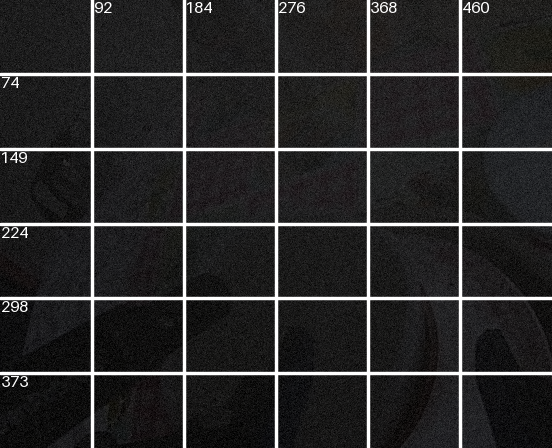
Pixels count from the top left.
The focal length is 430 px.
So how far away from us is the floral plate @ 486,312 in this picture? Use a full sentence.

The range from the camera to the floral plate @ 486,312 is 0.194 m.

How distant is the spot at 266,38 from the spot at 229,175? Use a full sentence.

The actual distance between the spot at 229,175 and the spot at 266,38 is close to 0.150 m.

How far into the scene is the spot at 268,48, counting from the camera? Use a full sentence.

As far as I can tell, the spot at 268,48 is 0.402 m from the camera.

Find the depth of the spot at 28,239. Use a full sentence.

The estimated depth of the spot at 28,239 from the camera is 1.297 m.

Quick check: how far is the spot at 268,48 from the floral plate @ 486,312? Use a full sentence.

Between the spot at 268,48 and the floral plate @ 486,312, the distance is 0.327 m.

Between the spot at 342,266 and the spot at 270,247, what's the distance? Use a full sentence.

A string stretched from the spot at 342,266 to the spot at 270,247 would measure 0.033 m.

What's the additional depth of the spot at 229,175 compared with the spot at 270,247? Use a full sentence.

The camera's distance to the spot at 229,175 is greater than its distance to the spot at 270,247 by 0.270 m.

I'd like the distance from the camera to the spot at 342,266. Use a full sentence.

In this image, the depth of the spot at 342,266 is roughly 0.176 m.

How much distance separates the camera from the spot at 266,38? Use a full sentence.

The camera sees the spot at 266,38 at a depth of 0.394 m.

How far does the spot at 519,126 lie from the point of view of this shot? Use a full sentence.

The distance from the camera to the spot at 519,126 is 0.228 m.

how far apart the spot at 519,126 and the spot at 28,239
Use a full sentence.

The 3D distance between the spot at 519,126 and the spot at 28,239 comes to 1.485 m.

